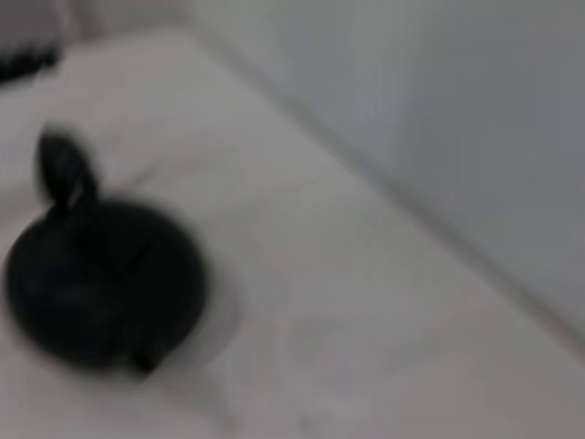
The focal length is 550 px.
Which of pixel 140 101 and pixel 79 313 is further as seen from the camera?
pixel 140 101

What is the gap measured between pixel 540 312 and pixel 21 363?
13.16 inches

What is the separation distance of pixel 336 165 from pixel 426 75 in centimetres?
11.7

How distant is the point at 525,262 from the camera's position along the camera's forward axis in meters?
0.387

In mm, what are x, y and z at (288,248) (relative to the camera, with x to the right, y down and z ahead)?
(-8, 20, 410)

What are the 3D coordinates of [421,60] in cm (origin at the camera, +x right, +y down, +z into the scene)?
(8.7, -11.3, 39.2)

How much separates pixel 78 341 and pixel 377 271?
201 millimetres

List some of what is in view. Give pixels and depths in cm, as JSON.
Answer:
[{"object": "teapot", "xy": [101, 284], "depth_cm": 30.5}]

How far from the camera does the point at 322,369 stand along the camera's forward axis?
1.109ft

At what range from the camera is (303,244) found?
1.356ft

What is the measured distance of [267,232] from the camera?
42.2 centimetres

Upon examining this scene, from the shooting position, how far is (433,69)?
38.7 centimetres

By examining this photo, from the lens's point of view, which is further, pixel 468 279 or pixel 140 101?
pixel 140 101

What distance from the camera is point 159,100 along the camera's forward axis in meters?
0.551

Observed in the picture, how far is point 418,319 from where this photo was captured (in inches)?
14.42

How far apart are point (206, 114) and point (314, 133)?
0.109 metres

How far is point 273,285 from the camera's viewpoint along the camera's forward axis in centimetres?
38.5
